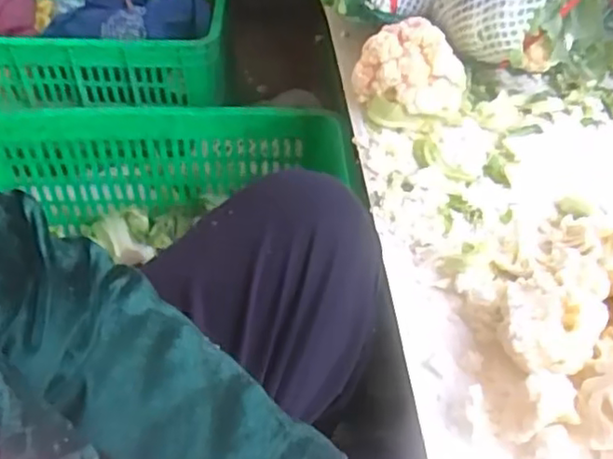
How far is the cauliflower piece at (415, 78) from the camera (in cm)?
76.1
